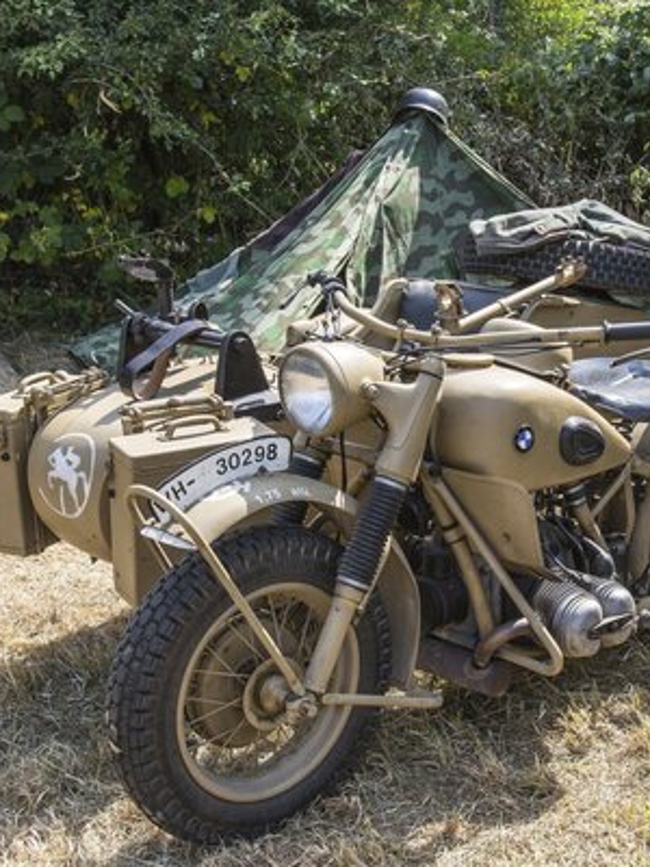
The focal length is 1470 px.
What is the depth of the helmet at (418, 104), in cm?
637.5
